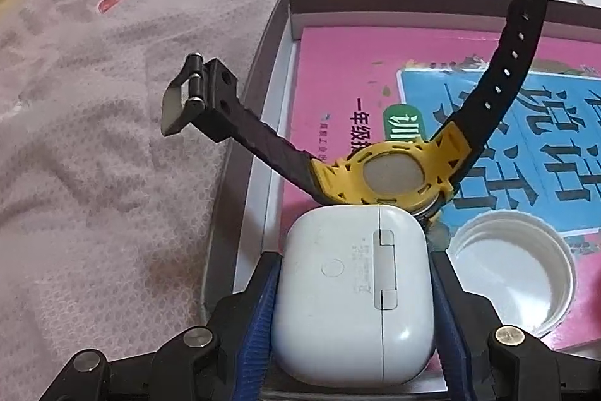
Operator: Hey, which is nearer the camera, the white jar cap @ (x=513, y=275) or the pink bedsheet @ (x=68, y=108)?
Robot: white jar cap
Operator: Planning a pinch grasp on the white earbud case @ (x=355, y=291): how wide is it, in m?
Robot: 0.041
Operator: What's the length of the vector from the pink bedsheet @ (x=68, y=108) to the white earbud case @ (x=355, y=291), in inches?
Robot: 7.6
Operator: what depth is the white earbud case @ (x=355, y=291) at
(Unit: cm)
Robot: 9.6
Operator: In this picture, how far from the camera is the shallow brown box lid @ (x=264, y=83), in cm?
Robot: 18.5
